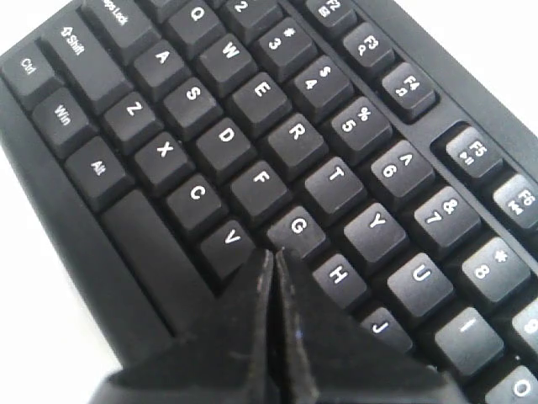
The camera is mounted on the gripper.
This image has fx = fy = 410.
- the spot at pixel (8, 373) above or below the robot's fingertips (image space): below
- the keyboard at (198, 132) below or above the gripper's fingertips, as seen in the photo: above
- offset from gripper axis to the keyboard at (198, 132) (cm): left by 2.4; up by 4.2
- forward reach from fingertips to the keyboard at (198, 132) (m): 0.036
